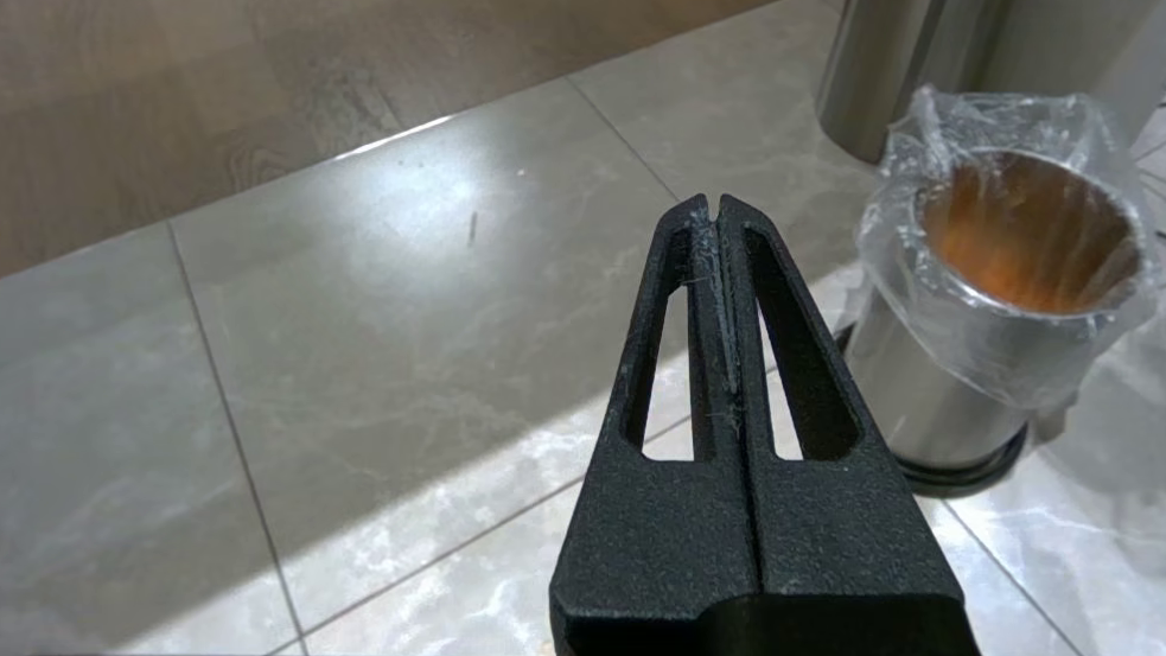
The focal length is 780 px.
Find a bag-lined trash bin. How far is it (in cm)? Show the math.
Position in the image: (1007, 230)
Endpoints: (992, 480), (1013, 95)
Size in the image = sqrt((1013 - 992)^2 + (480 - 95)^2) = 386 px
Physical size ≈ 40.5 cm
Depth = focal length * physical size / size in the image = 780 * 40.5 / 386 = 81.8 cm
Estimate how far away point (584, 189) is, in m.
1.111
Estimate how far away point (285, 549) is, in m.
0.764
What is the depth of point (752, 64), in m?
1.306
